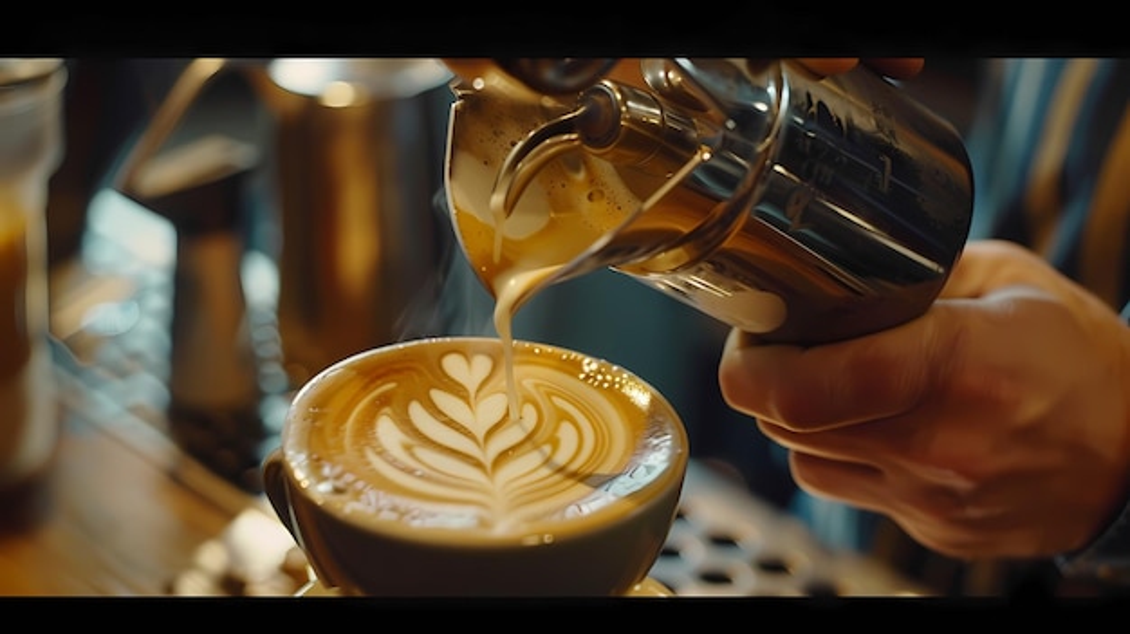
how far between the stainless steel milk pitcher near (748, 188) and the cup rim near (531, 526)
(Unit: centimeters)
8.9

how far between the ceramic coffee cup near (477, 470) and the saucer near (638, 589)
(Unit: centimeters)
6.3

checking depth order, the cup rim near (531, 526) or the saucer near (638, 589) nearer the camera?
cup rim

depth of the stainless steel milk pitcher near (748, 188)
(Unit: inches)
16.2

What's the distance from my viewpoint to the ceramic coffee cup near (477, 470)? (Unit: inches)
17.4

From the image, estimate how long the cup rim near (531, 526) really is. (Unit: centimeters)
9.2

